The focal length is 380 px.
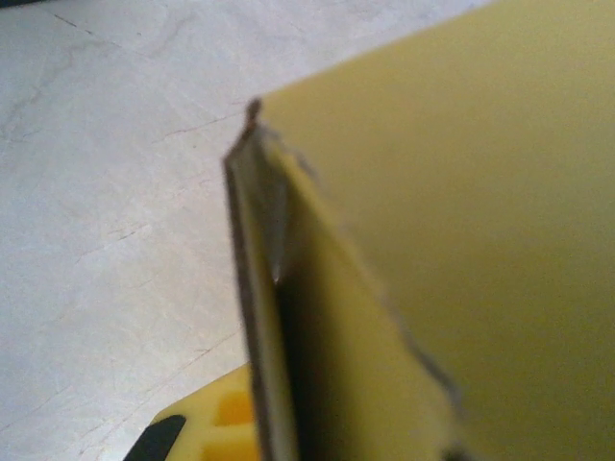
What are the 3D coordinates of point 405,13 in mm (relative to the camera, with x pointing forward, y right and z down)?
(316, 87, -184)

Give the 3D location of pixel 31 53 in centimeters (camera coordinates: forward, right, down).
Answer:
(18.6, -13.5, -8.9)

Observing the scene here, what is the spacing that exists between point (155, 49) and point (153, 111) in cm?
3.7

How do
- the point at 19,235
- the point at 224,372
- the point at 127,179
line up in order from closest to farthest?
1. the point at 19,235
2. the point at 127,179
3. the point at 224,372

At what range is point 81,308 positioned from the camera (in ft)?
0.625

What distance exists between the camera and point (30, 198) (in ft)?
0.599

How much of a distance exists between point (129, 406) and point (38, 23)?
202 millimetres

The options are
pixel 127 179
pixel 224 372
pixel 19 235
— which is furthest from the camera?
pixel 224 372

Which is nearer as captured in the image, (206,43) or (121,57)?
(121,57)

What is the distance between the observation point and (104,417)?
0.193 metres

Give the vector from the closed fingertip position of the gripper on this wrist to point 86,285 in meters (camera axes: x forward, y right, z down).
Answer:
(0.100, -0.111, -0.007)

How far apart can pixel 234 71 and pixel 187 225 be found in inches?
4.04

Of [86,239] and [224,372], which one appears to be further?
[224,372]

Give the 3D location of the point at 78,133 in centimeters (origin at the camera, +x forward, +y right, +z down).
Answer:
(19.4, -11.6, -5.1)

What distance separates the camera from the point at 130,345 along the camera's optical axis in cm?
20.1

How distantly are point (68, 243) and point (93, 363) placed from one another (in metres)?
0.063

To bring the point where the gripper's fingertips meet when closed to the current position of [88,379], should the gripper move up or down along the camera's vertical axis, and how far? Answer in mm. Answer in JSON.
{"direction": "down", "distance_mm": 40}

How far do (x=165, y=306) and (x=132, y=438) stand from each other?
7.0 cm

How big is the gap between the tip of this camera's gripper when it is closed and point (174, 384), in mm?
147

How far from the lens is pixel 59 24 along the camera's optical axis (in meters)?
0.192

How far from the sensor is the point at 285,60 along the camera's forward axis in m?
0.257

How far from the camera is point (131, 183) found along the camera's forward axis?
0.205 meters

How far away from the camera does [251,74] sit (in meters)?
0.243

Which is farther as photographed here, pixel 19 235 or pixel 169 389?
pixel 169 389

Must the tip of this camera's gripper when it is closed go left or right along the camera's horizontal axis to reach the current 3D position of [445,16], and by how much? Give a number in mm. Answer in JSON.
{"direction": "right", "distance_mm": 130}

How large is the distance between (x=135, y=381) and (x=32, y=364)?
1.93 inches

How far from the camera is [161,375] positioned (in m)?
0.208
